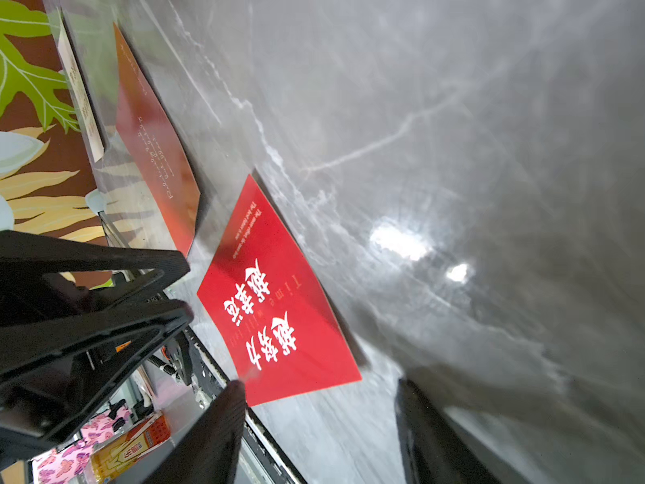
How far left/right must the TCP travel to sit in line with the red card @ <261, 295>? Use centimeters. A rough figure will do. Left by 3 centimeters.
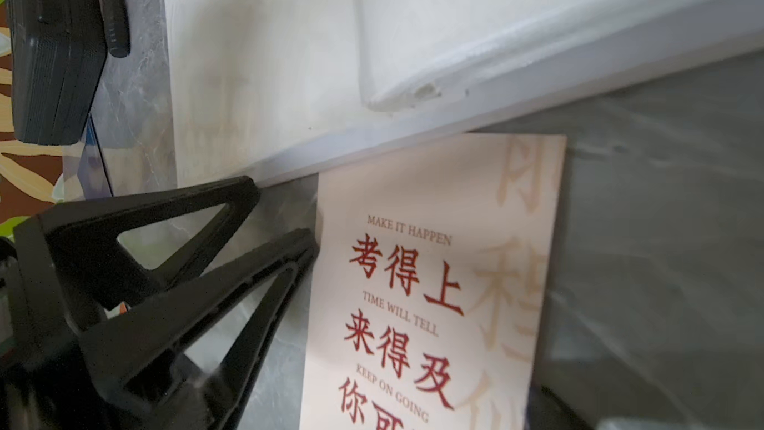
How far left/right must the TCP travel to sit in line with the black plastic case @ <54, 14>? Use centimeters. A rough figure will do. Left by 30 centimeters.
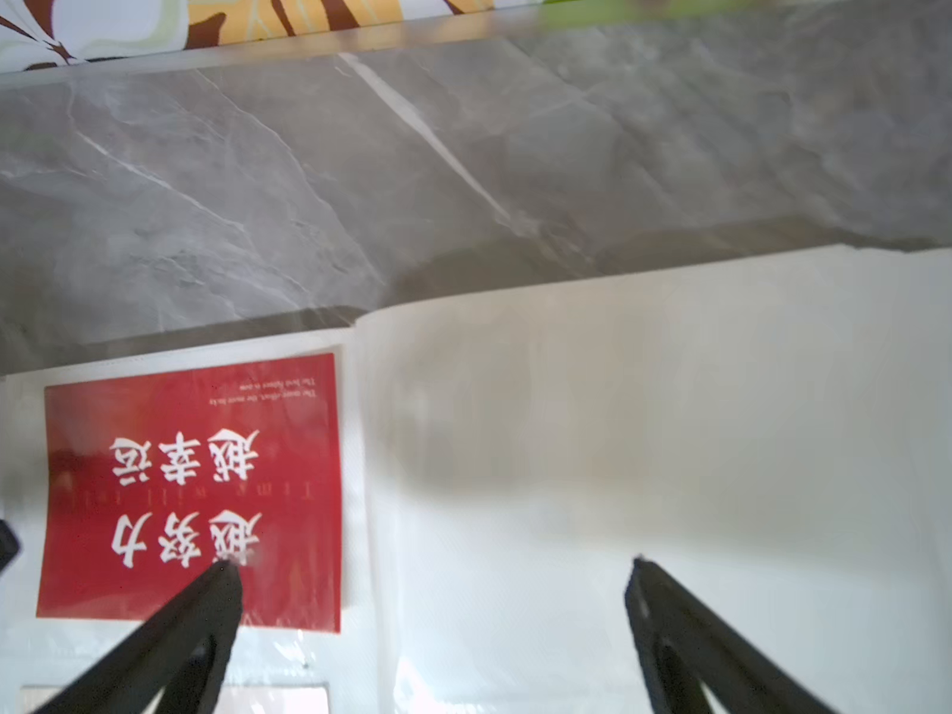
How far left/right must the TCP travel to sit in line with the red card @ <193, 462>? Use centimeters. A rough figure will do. Left by 10 centimeters.
